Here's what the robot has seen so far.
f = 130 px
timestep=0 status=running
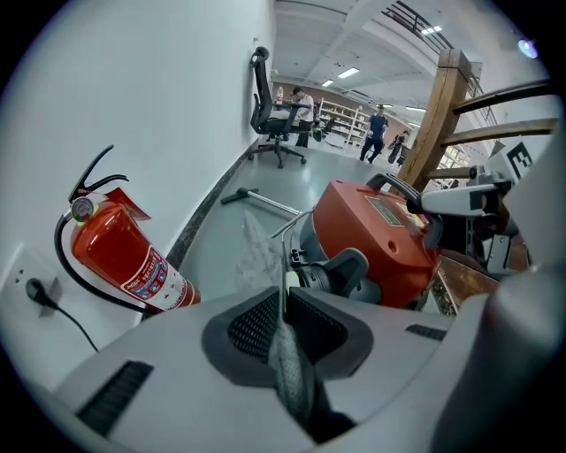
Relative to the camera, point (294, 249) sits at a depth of twenty-three centimetres.
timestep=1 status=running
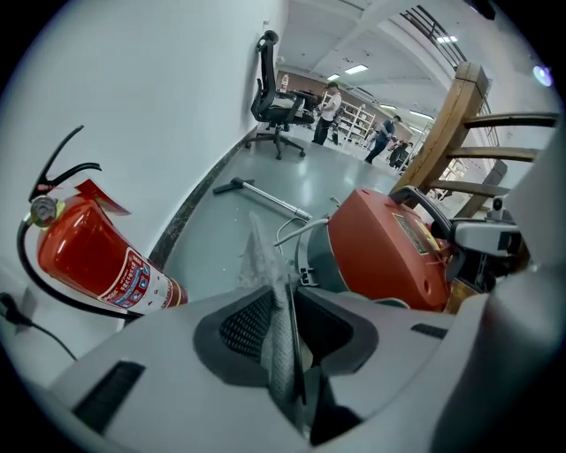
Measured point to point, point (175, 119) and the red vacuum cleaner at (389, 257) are sixty-three centimetres apart.
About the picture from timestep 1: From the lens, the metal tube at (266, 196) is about sixty-nine centimetres away.
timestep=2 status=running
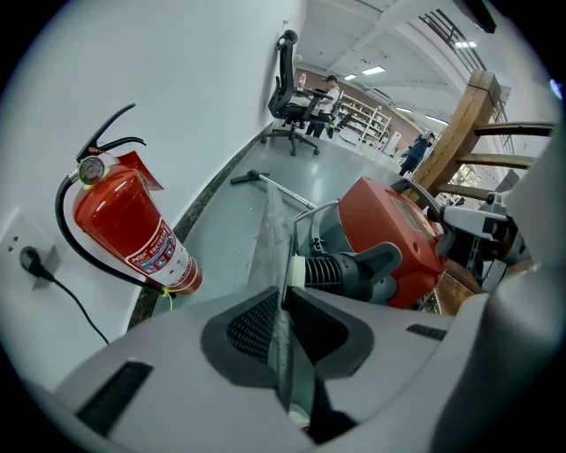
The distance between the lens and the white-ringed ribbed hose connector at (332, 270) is twelve centimetres.
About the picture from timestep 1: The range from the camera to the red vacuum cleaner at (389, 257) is nine centimetres.
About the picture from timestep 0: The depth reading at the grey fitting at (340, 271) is twelve centimetres.
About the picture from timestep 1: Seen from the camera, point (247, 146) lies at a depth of one hundred twenty-eight centimetres.
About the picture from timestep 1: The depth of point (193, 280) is forty centimetres.
